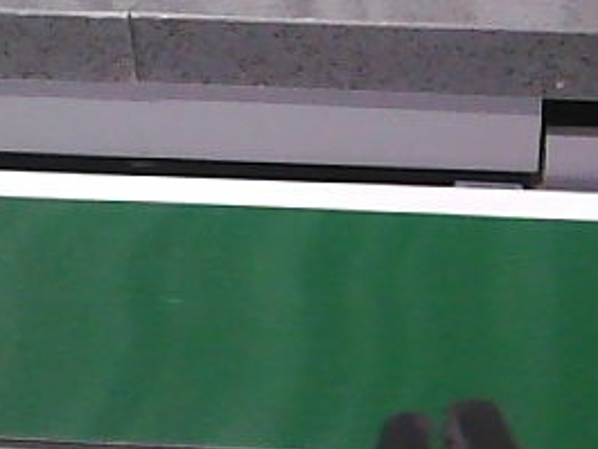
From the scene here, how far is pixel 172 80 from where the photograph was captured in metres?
0.610

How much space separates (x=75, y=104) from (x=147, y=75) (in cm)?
5.2

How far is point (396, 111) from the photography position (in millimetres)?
606

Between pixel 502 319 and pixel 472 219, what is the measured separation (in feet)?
0.234

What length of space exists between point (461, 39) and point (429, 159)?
0.079 m

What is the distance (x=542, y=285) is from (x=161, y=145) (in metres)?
0.316

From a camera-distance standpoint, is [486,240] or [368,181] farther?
[368,181]

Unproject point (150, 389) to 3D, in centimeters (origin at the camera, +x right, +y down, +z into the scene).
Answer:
(-4.3, 4.8, 33.6)

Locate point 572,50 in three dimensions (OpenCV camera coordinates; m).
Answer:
(0.140, -0.090, 0.559)

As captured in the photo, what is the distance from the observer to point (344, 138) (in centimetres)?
62.1

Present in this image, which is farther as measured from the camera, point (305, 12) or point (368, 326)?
point (305, 12)

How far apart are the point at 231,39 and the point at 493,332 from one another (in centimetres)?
29.0

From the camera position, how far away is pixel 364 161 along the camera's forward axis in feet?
2.058

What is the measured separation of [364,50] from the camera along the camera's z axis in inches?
22.86

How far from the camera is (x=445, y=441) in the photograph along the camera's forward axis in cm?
10.6

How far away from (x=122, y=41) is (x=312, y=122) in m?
0.109

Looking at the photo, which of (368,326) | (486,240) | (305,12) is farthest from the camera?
(305,12)

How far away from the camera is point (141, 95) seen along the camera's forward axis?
62.8 cm

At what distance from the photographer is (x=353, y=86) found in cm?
59.1

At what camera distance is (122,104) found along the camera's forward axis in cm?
63.3

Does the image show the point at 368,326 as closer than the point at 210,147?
Yes

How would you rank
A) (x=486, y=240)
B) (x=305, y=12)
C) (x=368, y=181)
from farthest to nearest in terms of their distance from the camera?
(x=368, y=181), (x=305, y=12), (x=486, y=240)

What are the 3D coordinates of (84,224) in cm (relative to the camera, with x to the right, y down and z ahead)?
(-8.0, 0.0, 43.4)
